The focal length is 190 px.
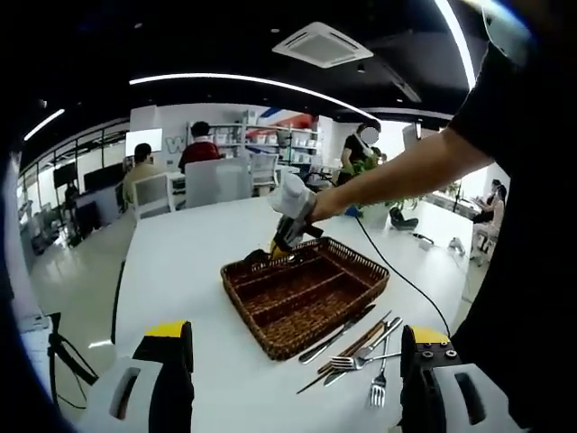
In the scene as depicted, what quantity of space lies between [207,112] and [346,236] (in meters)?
5.566

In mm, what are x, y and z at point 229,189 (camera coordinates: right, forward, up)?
(-464, 1187, 298)

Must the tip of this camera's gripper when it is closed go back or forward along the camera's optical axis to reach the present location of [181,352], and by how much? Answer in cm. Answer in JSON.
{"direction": "back", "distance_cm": 5.3}

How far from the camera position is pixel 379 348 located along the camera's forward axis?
11.47 inches

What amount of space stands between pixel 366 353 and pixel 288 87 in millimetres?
4376

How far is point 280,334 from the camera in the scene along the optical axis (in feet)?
1.045

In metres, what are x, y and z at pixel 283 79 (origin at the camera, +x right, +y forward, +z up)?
(-0.353, 3.269, 3.530)

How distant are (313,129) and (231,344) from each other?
21.650 feet

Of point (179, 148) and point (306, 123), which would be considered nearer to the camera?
point (179, 148)

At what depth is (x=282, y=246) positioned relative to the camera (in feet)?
1.368

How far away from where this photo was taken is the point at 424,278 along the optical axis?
1.632ft

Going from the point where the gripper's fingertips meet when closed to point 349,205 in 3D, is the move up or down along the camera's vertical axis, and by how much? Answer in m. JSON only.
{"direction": "up", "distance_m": 0.105}

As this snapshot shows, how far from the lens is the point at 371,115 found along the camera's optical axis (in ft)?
15.827

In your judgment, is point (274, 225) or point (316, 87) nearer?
point (274, 225)

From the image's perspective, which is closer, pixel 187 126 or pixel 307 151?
pixel 187 126

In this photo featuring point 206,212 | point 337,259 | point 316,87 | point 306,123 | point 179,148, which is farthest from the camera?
point 306,123

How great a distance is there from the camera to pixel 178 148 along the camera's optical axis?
4.152 m

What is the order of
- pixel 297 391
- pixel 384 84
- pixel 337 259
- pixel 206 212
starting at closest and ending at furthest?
1. pixel 297 391
2. pixel 337 259
3. pixel 206 212
4. pixel 384 84

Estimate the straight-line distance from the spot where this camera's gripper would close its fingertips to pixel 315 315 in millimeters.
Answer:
272

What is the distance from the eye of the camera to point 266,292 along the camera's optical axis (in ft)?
1.375

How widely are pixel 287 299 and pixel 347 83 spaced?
4.658 meters

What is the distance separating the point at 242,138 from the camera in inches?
184.83

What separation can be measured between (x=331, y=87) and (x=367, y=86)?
2.943 ft

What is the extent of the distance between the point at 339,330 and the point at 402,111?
5376 millimetres

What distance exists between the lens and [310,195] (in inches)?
13.89

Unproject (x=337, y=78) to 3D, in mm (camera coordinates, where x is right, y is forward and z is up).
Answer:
(837, 3033, 3369)

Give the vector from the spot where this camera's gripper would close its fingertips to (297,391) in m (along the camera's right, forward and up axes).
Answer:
(0.001, 0.094, -0.188)
